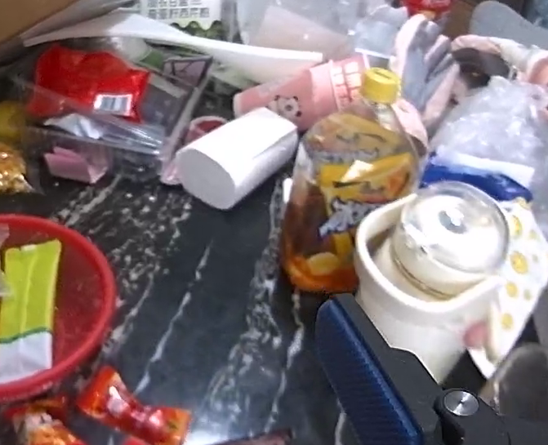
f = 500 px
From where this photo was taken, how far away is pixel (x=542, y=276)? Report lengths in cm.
Pixel (x=542, y=276) appears at a camera distance of 45.6 cm.

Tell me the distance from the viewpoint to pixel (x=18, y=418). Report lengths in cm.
Pixel (x=18, y=418) is at a depth of 28.0 cm.

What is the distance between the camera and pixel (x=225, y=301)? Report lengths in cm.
Pixel (x=225, y=301) is at a depth of 43.1 cm.

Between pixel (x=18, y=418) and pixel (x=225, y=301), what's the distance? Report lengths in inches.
The direct distance between pixel (x=18, y=418) and pixel (x=225, y=301) works out to 8.0 in.

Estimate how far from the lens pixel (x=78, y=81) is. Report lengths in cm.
Seen from the camera, pixel (x=78, y=81) lies at a depth of 53.5 cm.

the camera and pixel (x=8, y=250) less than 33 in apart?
yes

